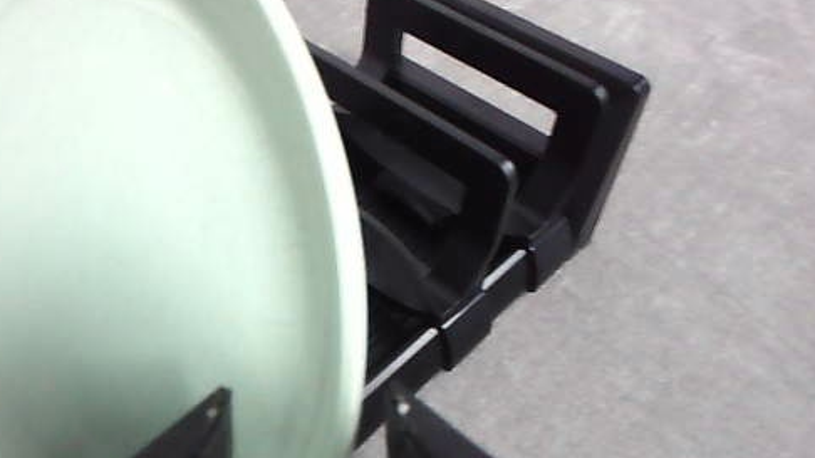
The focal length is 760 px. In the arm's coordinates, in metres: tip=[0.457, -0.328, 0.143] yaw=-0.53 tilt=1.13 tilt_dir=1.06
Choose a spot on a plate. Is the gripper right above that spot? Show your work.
Plate: at (89, 223)
Where the gripper would land: (309, 414)
Gap right in the picture ~ -0.055 m
Gap up in the picture ~ 0.065 m
Picture right, in the arm's axes = (cos(yaw), sin(yaw)) = (cos(-0.53), sin(-0.53)) = (0.863, -0.506)
Picture up, in the arm's axes = (-sin(yaw), cos(yaw)) = (0.506, 0.863)
Move = gap right * picture right + gap up * picture up = -0.055 * (0.863, -0.506) + 0.065 * (0.506, 0.863) = (-0.015, 0.084) m
New position = tip + move = (0.457, -0.328) + (-0.015, 0.084) = (0.442, -0.244) m
Distance to move = sqrt((-0.015)**2 + 0.084**2) = 0.085 m
Lined up (within 0.02 m)? 0.085 >= 0.02, so no
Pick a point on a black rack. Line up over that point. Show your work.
Black rack: at (477, 202)
Where the gripper would land: (309, 414)
Gap right in the picture ~ 0.053 m
Gap up in the picture ~ 0.112 m
Picture right, in the arm's axes = (cos(yaw), sin(yaw)) = (cos(-0.53), sin(-0.53)) = (0.863, -0.506)
Picture up, in the arm's axes = (-sin(yaw), cos(yaw)) = (0.506, 0.863)
Move = gap right * picture right + gap up * picture up = 0.053 * (0.863, -0.506) + 0.112 * (0.506, 0.863) = (0.102, 0.070) m
New position = tip + move = (0.457, -0.328) + (0.102, 0.070) = (0.559, -0.258) m
Distance to move = sqrt(0.102**2 + 0.070**2) = 0.124 m
Lined up already (within 0.02 m)? 0.124 >= 0.02, so no
